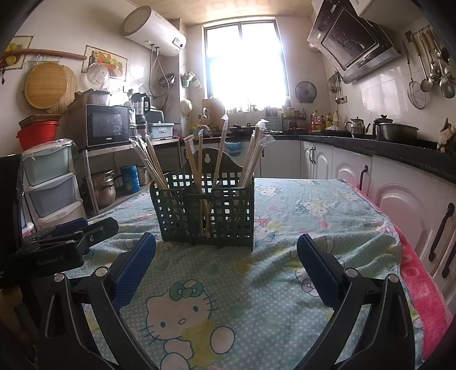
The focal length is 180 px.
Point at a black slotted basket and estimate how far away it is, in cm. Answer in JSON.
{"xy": [176, 206], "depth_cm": 28.4}
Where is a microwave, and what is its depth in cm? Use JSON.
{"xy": [92, 125], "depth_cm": 75.3}
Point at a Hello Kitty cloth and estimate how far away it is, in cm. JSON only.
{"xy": [205, 306], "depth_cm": 16.8}
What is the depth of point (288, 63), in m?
1.789
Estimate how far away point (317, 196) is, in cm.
47.0
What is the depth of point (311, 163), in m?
1.255
